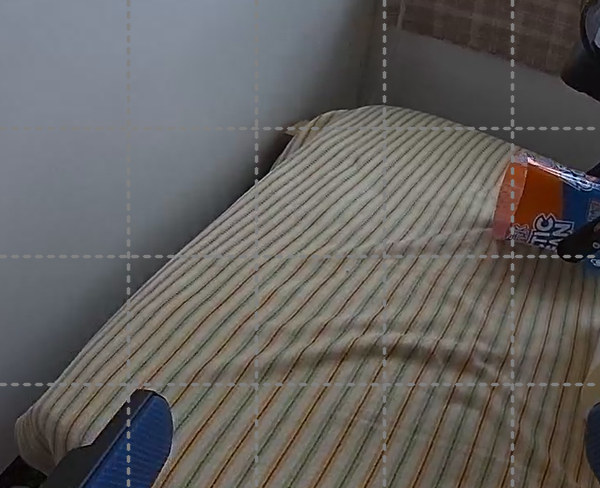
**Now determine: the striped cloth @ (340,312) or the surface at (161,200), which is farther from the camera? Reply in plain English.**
The surface at (161,200) is more distant.

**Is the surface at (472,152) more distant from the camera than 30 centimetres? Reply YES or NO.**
YES.

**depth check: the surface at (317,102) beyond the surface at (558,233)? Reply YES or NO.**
YES.

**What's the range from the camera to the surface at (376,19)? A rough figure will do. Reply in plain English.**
About 58 centimetres.

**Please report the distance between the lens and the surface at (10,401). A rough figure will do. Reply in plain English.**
Approximately 29 centimetres.

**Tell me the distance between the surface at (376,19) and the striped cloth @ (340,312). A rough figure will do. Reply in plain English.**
About 45 centimetres, straight-line.

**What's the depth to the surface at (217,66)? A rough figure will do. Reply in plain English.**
Maybe 37 centimetres.

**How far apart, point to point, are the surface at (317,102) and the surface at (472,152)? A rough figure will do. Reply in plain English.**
I get 19 centimetres.

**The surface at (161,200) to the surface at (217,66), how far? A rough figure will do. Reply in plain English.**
approx 11 centimetres

